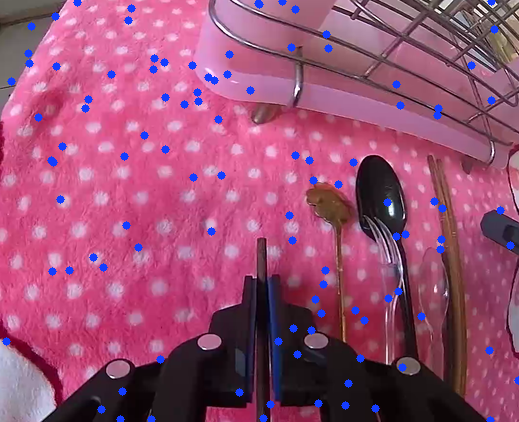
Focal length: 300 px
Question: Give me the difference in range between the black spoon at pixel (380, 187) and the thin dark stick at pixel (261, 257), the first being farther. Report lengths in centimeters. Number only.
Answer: 2.9

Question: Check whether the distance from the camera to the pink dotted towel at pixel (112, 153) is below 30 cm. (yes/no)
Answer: Yes.

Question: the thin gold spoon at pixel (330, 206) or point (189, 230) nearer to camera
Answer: point (189, 230)

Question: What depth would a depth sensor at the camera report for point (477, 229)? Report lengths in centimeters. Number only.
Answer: 19.7

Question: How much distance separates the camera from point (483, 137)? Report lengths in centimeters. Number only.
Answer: 17.7

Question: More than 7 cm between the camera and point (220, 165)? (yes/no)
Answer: Yes.

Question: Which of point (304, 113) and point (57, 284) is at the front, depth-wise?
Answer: point (57, 284)

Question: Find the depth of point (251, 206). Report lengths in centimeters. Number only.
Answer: 14.8

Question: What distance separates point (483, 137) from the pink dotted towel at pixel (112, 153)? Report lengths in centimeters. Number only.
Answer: 25.5

